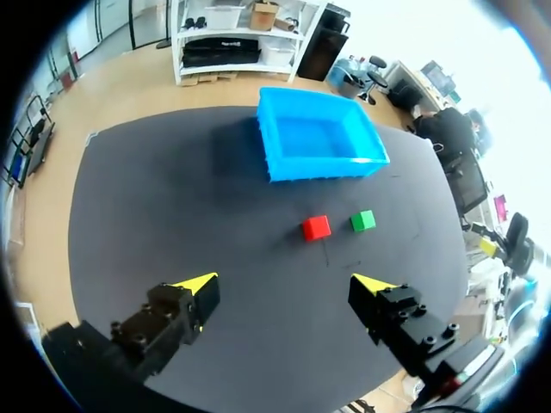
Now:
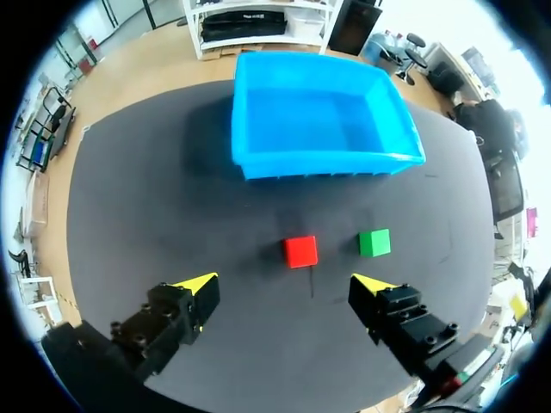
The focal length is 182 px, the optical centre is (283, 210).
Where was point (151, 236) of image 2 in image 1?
[187, 230]
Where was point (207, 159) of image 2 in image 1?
[235, 167]
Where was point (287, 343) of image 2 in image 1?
[315, 310]
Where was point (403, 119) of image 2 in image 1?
[372, 136]
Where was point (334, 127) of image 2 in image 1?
[323, 145]
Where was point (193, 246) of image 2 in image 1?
[230, 234]
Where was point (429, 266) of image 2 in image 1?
[406, 240]
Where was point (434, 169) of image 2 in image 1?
[397, 171]
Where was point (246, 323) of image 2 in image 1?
[281, 295]
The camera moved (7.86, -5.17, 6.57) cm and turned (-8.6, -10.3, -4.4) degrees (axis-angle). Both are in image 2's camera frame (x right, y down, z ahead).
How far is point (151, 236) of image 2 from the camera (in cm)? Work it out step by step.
Same point in image 1: (187, 230)
Lens distortion: too large to triangulate
Estimated depth ≈ 19.1 cm
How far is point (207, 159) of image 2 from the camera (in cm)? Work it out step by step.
Same point in image 1: (235, 167)
Lens distortion: too large to triangulate
Estimated depth ≈ 21.5 cm
